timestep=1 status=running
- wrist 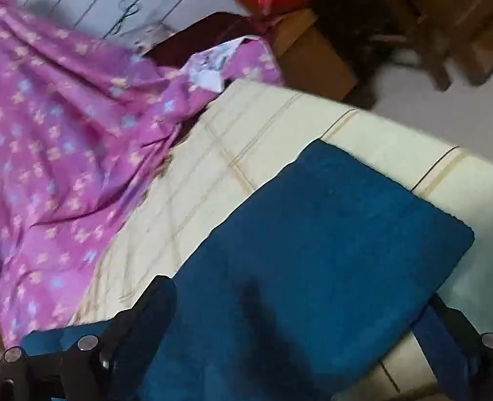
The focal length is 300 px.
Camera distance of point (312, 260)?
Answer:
15.6 cm
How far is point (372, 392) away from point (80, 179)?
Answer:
92.3 cm
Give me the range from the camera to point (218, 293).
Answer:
19.2 cm
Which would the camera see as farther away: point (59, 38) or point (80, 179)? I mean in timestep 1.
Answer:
Point (80, 179)
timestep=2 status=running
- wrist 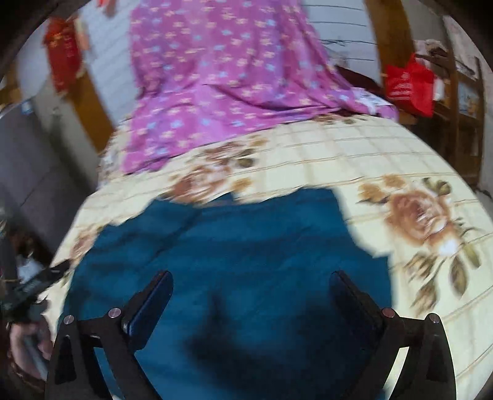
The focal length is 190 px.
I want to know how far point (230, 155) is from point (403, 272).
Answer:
51.2 cm
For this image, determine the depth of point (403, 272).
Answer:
18.3 cm
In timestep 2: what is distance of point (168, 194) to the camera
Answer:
48.6 cm
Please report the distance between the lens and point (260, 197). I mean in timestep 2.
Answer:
36.4 cm
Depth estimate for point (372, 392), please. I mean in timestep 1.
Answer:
10.7 cm
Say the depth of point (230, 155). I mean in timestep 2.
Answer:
54.2 cm
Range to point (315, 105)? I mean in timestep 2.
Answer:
71.1 cm
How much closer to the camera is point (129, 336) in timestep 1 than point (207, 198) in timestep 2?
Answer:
33.7 cm
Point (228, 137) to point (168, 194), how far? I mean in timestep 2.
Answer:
39.0 cm
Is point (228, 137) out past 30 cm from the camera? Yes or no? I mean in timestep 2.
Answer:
Yes
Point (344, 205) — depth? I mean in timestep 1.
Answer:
16.4 cm
